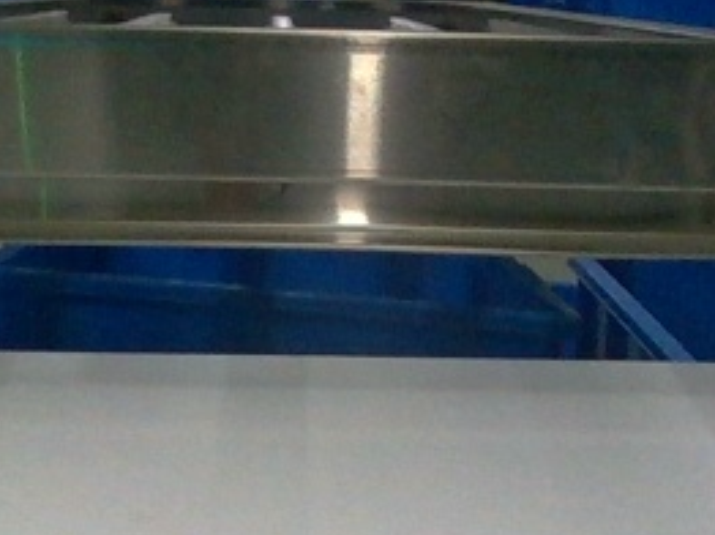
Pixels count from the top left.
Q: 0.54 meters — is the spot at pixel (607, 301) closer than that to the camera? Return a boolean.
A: false
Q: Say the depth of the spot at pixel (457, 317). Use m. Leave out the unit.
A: 0.872
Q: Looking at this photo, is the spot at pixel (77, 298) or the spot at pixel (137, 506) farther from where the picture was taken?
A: spot at pixel (77, 298)
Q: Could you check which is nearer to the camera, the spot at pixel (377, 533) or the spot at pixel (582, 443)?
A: spot at pixel (377, 533)
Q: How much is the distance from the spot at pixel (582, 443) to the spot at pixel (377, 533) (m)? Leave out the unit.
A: 0.131
